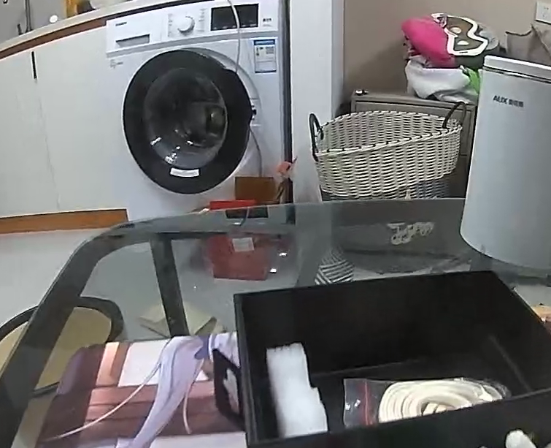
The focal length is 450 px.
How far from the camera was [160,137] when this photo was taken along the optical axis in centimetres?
151.5

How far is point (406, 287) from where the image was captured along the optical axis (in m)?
0.282

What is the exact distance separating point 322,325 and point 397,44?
5.827 ft

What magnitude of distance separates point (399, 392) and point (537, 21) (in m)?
1.955

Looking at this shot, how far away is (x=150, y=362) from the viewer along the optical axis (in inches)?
12.95

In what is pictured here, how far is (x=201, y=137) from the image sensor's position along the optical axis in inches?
62.15

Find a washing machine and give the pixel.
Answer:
(195,105)

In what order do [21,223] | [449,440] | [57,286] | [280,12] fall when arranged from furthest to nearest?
[21,223] > [280,12] > [57,286] > [449,440]

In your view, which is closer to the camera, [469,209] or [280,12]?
[469,209]

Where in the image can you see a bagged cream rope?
(428,397)

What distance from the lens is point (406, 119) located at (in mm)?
1478

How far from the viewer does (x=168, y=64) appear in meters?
1.353

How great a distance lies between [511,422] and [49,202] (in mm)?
2008

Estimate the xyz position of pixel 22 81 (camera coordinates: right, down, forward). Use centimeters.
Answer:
(-106.1, -66.4, 162.7)

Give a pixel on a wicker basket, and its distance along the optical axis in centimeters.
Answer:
(384,149), 114.7 centimeters

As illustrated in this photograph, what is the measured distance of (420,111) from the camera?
1512 mm

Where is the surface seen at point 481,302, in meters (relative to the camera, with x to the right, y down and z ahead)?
(0.143, 0.050, 0.286)

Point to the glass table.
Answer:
(85,287)

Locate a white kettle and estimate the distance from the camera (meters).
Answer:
(538,164), 0.409 meters

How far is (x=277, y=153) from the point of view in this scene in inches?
58.22

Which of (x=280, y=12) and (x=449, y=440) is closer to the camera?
(x=449, y=440)

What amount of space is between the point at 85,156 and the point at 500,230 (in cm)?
163.2
